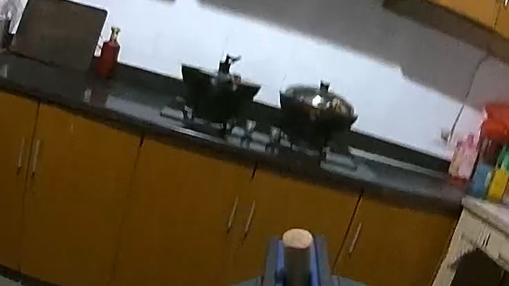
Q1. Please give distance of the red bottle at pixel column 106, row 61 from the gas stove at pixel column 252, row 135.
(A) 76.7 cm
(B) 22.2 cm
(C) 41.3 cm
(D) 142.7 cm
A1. (A)

